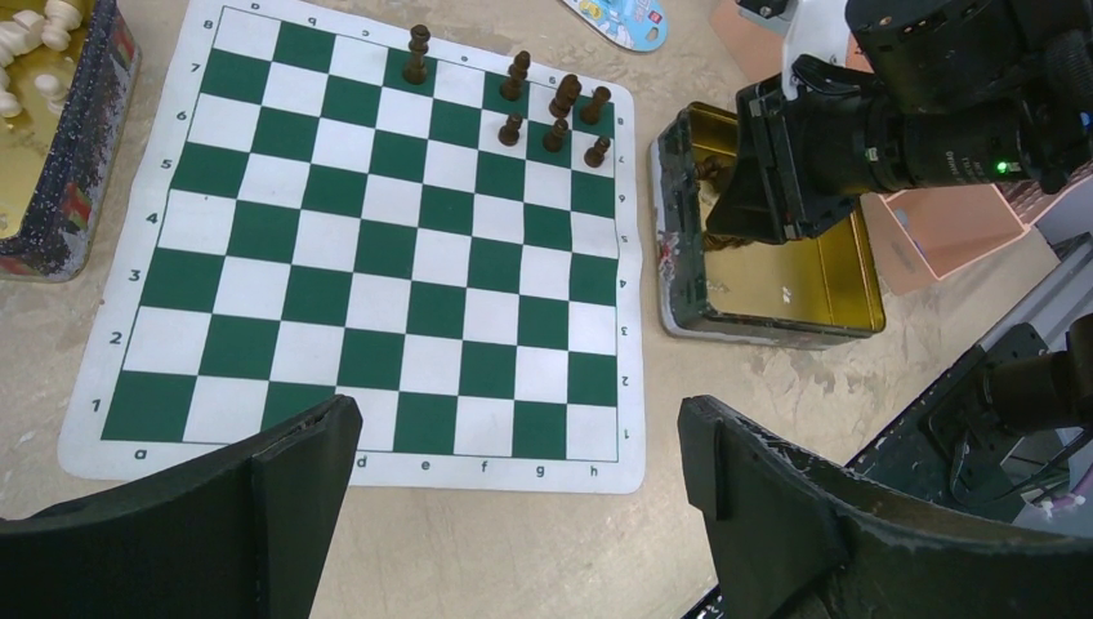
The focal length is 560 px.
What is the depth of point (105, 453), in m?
0.29
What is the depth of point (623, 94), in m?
0.48
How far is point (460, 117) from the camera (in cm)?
41.6
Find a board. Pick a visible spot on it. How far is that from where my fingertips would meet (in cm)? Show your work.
Where the fingertips would meet: at (525, 409), depth ≈ 14.8 cm
Board: at (370, 257), depth ≈ 36.2 cm
Ahead = object depth − fingertip depth = 36.2 − 14.8 = 21.4 cm
Right of the fingertips ≈ -11.3 cm
Down from the fingertips ≈ -6.3 cm
Total distance = √(ahead² + right² + down²) = √(21.4² + (-11.3)² + (-6.3)²) = 25.0 cm
